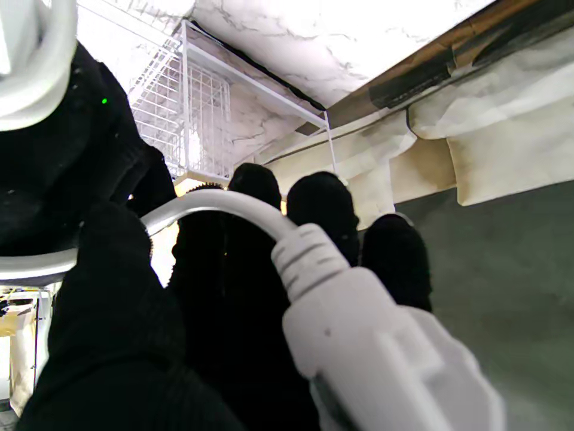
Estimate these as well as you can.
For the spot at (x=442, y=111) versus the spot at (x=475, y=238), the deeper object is the spot at (x=442, y=111).
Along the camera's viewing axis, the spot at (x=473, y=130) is 0.67 meters out.
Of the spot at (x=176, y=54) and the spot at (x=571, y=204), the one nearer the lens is the spot at (x=176, y=54).
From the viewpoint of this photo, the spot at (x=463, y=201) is 0.64 meters away.
